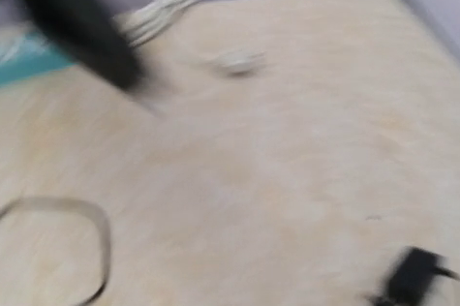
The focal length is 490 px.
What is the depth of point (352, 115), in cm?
57.7
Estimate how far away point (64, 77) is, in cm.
59.3
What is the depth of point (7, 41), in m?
0.642
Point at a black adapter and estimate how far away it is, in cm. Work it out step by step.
Pixel: (407, 287)
Edges: (396, 268), (429, 287)
Size in pixels = √((429 - 396)² + (287 - 268)²) = 38 px
Physical size ≈ 3.3 cm
Distance from the camera = focal length × physical size / size in pixels = 490 × 3.3 / 38 = 42.6 cm
